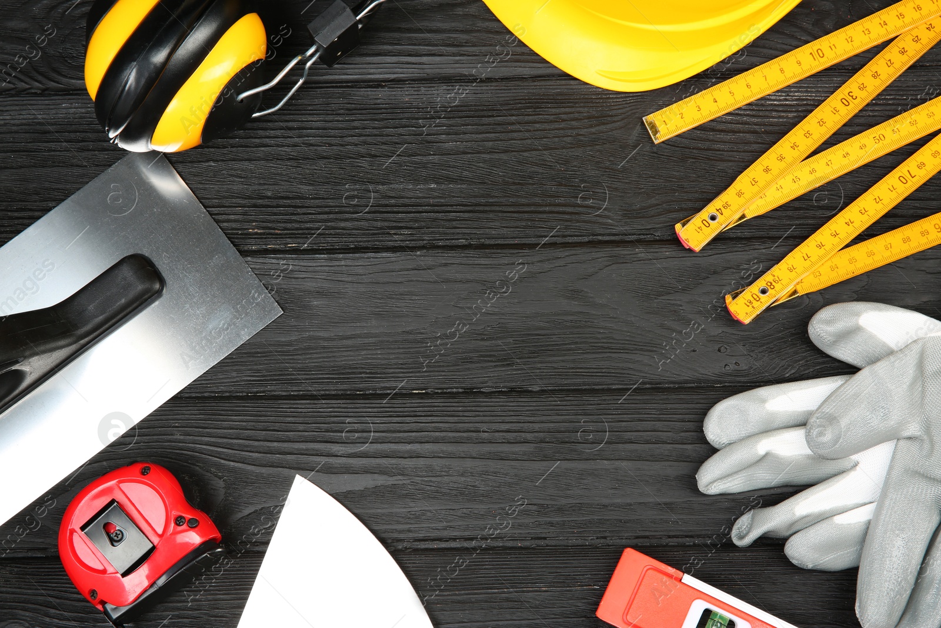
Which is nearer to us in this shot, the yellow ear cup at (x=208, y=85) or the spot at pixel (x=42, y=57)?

The yellow ear cup at (x=208, y=85)

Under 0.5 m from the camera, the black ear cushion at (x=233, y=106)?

Yes

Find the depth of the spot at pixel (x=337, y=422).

~0.443 m

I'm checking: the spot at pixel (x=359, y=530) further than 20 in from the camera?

No

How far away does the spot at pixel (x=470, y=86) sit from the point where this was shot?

~0.451 m

